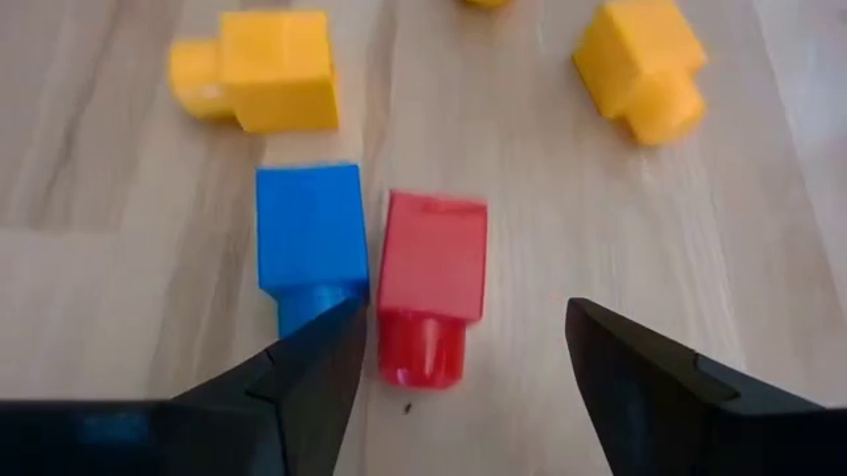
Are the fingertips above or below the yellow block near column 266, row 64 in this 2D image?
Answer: Below
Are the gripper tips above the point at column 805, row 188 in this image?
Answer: No
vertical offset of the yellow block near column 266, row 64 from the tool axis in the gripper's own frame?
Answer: Up by 6.0 centimetres
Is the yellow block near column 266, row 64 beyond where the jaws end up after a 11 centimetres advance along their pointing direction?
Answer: No
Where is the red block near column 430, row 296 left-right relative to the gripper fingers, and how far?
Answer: Left by 0.9 centimetres
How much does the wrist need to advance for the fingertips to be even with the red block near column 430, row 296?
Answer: 0.6 centimetres
